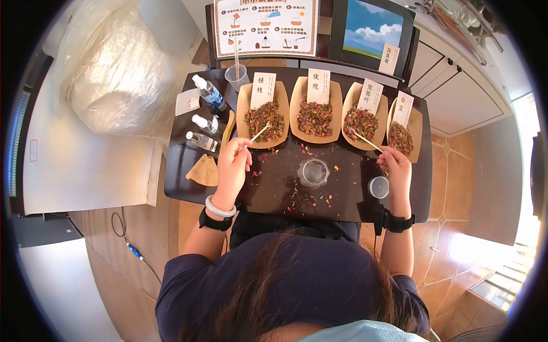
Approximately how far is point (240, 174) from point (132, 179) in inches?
54.70

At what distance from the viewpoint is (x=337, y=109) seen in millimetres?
385

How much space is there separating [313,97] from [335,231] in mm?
341

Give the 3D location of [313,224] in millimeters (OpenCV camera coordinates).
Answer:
(85, 115, 403)

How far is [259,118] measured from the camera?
0.406 m

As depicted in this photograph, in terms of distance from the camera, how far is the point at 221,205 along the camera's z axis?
31.2 cm

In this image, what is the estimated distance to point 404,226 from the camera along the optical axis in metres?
0.283

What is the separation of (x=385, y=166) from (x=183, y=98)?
22.68 inches

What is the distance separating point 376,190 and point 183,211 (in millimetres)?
1179

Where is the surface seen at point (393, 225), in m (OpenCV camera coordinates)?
(0.248, 0.106, 0.303)

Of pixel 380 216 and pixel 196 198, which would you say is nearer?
pixel 380 216

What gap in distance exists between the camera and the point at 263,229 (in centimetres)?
41.8

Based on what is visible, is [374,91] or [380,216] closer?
[380,216]

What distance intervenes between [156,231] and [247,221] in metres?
1.161

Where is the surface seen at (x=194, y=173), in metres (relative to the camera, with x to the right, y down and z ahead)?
(-0.212, -0.007, 0.415)

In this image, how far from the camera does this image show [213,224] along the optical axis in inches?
12.54

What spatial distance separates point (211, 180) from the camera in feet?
1.353

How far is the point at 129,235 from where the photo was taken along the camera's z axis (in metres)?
1.131

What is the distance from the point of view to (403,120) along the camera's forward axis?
1.233ft

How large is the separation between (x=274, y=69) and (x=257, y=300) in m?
0.472
